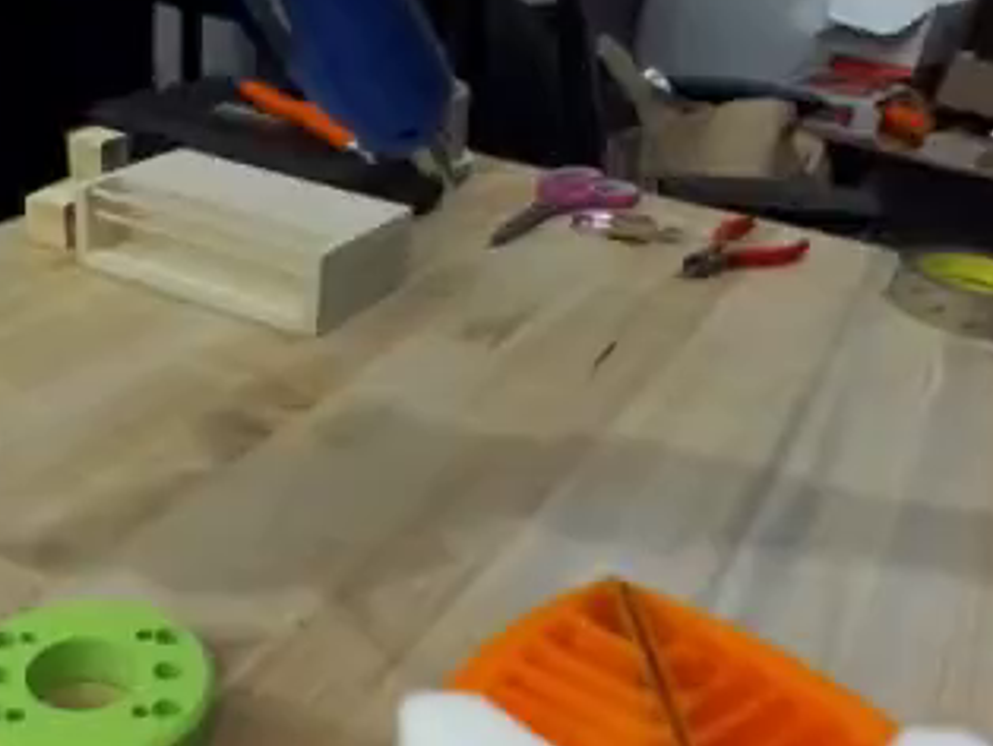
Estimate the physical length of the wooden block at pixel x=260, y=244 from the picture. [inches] 8.4
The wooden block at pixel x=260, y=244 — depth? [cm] 67.8
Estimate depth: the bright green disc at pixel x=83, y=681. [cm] 40.9
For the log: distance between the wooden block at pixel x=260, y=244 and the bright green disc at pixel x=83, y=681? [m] 0.352
